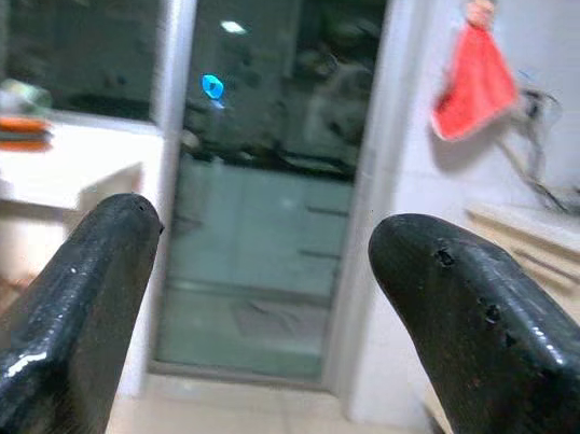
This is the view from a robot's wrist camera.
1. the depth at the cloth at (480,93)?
Close to 93.5 centimetres.
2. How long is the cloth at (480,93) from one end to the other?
Estimated 20.6 centimetres.
